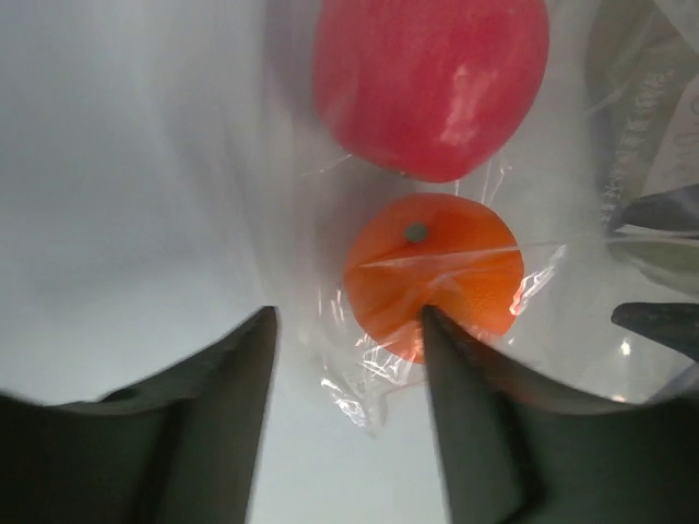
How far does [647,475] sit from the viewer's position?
0.04 m

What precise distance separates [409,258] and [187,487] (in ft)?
0.35

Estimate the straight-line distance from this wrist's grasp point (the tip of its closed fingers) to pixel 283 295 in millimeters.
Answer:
49

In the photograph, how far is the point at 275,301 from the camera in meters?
0.19

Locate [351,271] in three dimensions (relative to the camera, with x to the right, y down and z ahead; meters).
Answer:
(0.001, 0.003, 0.167)

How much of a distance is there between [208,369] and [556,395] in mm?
69

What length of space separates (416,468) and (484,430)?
232 mm

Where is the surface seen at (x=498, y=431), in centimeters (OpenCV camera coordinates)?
(2.6, 2.9, 7.4)

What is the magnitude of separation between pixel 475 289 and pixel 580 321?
0.823ft

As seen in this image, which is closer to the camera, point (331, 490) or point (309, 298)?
point (309, 298)

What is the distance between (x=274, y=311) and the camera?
145 mm

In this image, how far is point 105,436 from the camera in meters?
0.05

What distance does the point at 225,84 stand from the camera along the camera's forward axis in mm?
152

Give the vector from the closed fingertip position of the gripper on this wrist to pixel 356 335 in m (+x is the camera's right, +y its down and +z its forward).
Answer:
(0.006, 0.019, 0.071)

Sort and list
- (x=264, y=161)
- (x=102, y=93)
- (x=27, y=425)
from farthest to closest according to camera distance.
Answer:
1. (x=264, y=161)
2. (x=102, y=93)
3. (x=27, y=425)

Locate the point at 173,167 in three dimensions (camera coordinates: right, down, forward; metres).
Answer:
(-0.062, -0.034, 0.151)

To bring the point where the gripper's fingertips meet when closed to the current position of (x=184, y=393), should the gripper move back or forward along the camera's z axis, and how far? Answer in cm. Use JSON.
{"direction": "back", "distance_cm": 7.4}

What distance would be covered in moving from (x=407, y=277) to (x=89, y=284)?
0.368 feet

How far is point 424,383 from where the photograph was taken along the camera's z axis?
26.4cm

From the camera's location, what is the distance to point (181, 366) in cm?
9.3

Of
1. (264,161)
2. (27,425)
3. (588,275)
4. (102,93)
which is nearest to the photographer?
(27,425)

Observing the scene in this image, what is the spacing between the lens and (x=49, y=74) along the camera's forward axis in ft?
0.41

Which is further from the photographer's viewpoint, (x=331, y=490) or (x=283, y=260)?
(x=331, y=490)

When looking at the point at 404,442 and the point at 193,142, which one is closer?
the point at 193,142

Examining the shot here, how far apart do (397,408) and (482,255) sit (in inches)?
5.34

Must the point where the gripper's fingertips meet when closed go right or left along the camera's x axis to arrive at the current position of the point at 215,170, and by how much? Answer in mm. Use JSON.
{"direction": "left", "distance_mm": 47}

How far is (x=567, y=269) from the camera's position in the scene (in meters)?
0.32
